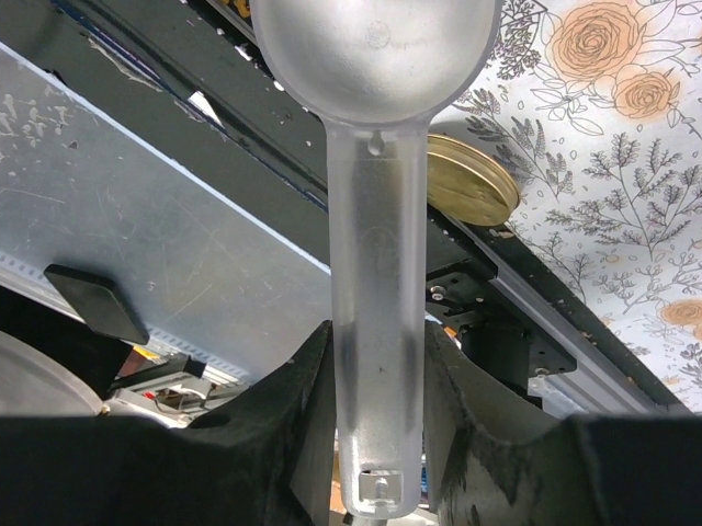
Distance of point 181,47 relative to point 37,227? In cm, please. 32.1 centimetres or so.
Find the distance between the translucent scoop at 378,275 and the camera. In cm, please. Estimated at 11.6 centimetres.
